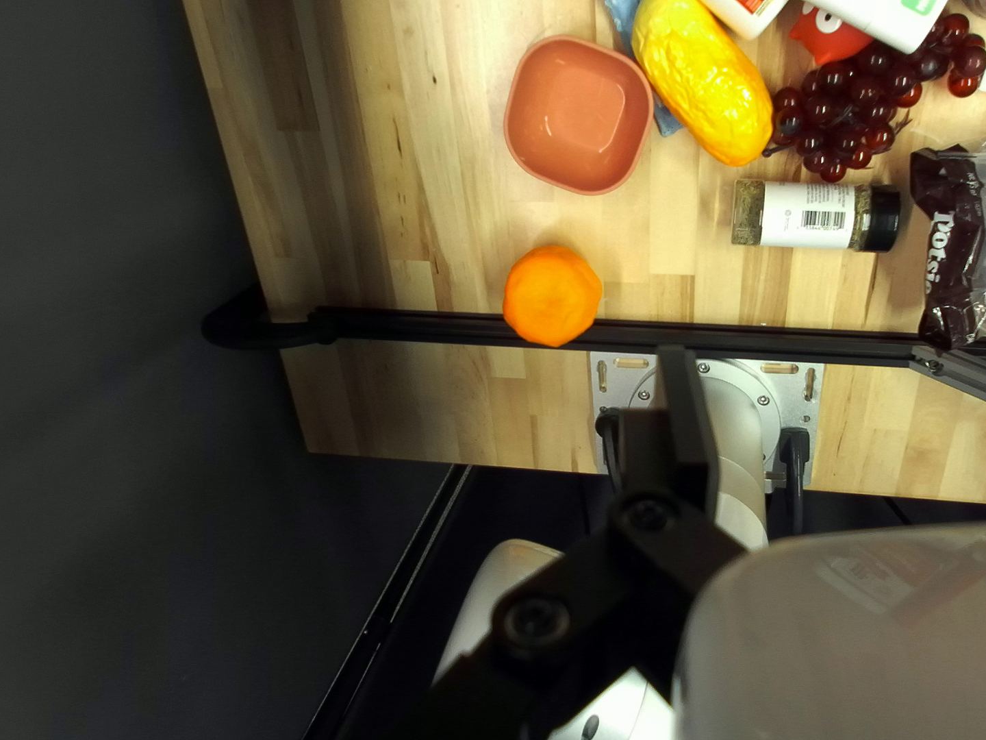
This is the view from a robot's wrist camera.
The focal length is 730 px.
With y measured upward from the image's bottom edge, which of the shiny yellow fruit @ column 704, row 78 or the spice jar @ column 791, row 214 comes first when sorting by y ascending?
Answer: the spice jar
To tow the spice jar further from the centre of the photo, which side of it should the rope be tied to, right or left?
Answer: right
